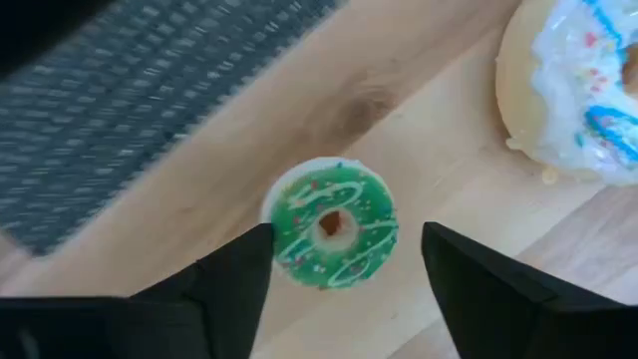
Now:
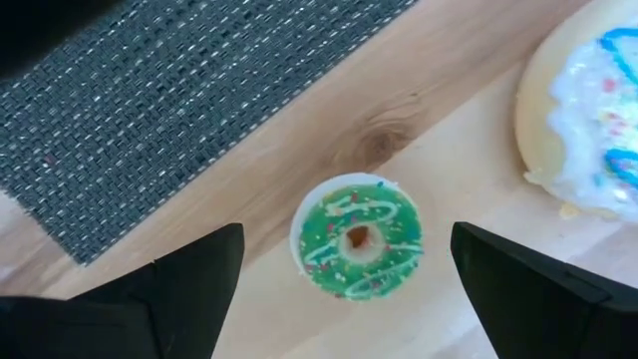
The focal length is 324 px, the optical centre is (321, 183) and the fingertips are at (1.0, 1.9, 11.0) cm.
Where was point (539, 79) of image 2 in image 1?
[520, 39]
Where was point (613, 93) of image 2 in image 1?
[594, 48]
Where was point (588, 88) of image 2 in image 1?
[570, 43]
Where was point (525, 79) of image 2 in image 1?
[505, 41]
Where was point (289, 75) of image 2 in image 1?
[262, 41]
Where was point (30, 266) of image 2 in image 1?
out of view
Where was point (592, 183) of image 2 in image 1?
[574, 144]
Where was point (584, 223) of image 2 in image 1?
[565, 188]
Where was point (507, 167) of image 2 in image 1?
[488, 134]
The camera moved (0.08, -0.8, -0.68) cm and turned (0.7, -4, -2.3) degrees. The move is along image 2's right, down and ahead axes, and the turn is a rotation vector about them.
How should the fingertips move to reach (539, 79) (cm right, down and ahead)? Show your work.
In image 1: (520, 39)
Lens distortion: small
Corrected for the turn = (520, 39) rotated by (-0.7, 4, 2.3) degrees = (557, 46)
Parallax in y = 46 - 79 = -33 px
Pixels from centre = 46 - 183 = -137 px
Depth = (focal length * move down - pixels from centre * move ahead) / parallax = (324 * (-0.8) - (-137) * (-0.68)) / (-33) = (-259.2 - 93.16) / (-33) = -352.36 / (-33) = 10.7 cm
Right of the camera = (x - centre x) * depth / focal length = (539 - 321) * 10.7 / 324 = 7.2 cm
Down from the camera = (y - centre y) * depth / focal length = (79 - 183) * 10.7 / 324 = -3.4 cm
Offset = (right, down, depth) - fingertips = (7.2, -3.4, 10.7) - (1.0, 1.9, 11.0) = (6.2, -5.3, -0.3) cm
If I closed now, would that point be between the fingertips? no
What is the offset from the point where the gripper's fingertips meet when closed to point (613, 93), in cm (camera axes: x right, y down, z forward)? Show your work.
In image 1: (594, 48)
Lens distortion: small
Corrected for the turn = (594, 48) rotated by (-0.7, 4, 2.3) degrees = (639, 56)
Parallax in y = 56 - 93 = -37 px
Pixels from centre = 56 - 183 = -127 px
Depth = (focal length * move down - pixels from centre * move ahead) / parallax = (324 * (-0.8) - (-127) * (-0.68)) / (-37) = (-259.2 - 86.36) / (-37) = -345.56 / (-37) = 9.3 cm
Right of the camera = (x - centre x) * depth / focal length = (613 - 321) * 9.3 / 324 = 8.4 cm
Down from the camera = (y - centre y) * depth / focal length = (93 - 183) * 9.3 / 324 = -2.6 cm
Offset = (right, down, depth) - fingertips = (8.4, -2.6, 9.3) - (1.0, 1.9, 11.0) = (7.4, -4.5, -1.7) cm
If I closed now, would that point be between the fingertips? no
